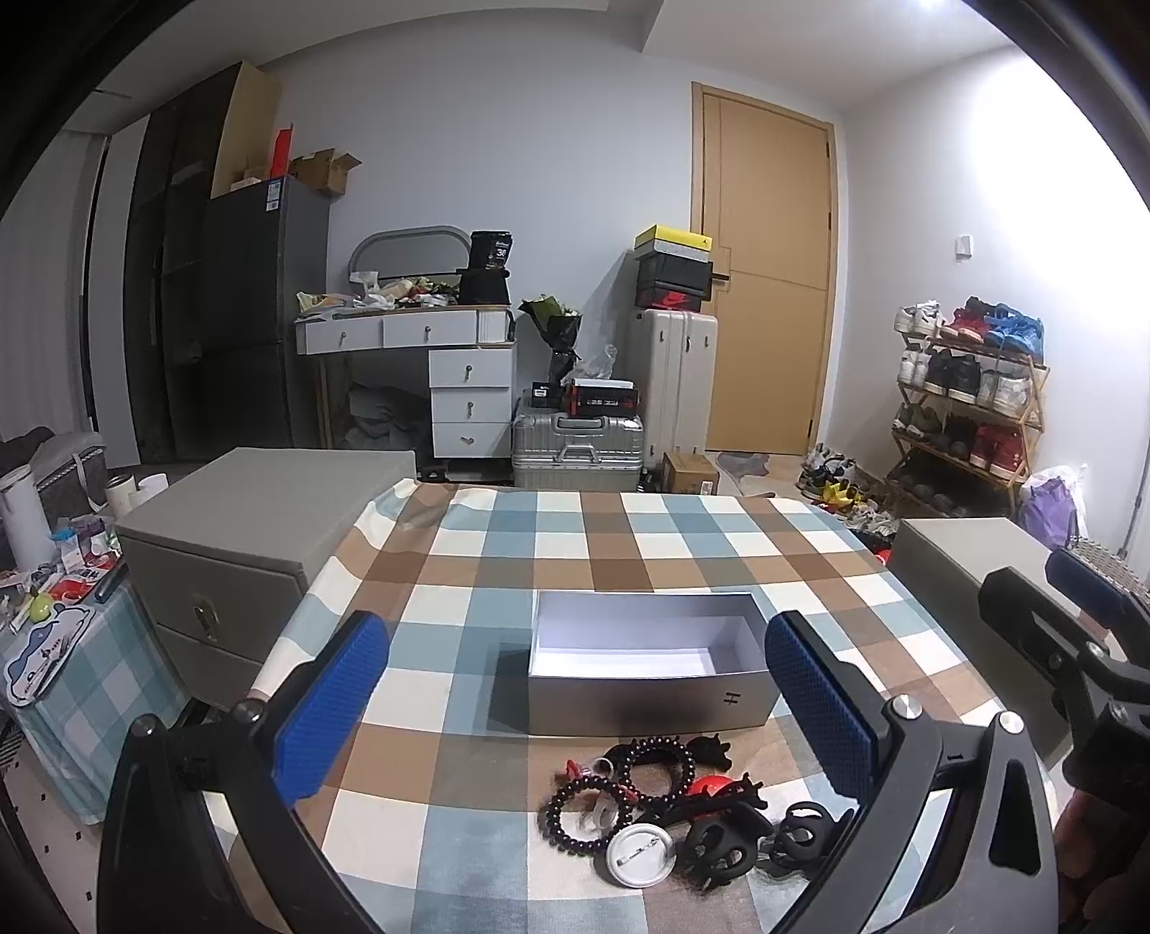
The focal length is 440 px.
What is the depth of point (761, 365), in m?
2.24
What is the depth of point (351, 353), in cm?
200.4
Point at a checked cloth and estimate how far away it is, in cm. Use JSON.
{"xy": [425, 812], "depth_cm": 21.3}
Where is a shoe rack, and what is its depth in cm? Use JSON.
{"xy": [920, 342], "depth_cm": 130.4}
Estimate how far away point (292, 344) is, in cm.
159.7
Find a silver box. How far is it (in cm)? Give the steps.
Pixel: (557, 452)
Endpoints: (513, 448), (642, 453)
Size in the image = √((642 − 513)² + (453 − 448)²) = 129 px
True size ≈ 47.1 cm
Depth = focal length × true size ÷ size in the image = 440 × 47.1 ÷ 129 = 160.7 cm
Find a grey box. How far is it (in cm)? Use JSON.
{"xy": [617, 663], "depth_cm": 35.5}
